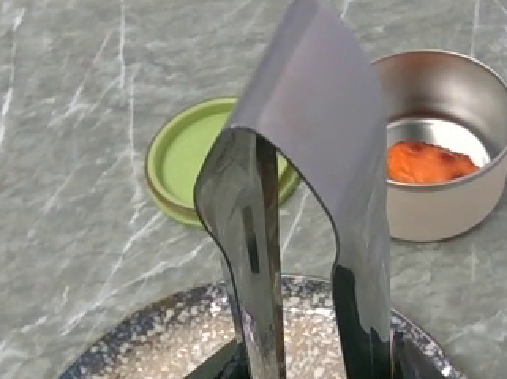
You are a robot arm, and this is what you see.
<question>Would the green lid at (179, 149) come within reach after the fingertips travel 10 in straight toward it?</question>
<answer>No</answer>
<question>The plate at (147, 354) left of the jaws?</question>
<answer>Yes</answer>
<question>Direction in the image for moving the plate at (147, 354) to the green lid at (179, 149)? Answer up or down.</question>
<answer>Up</answer>
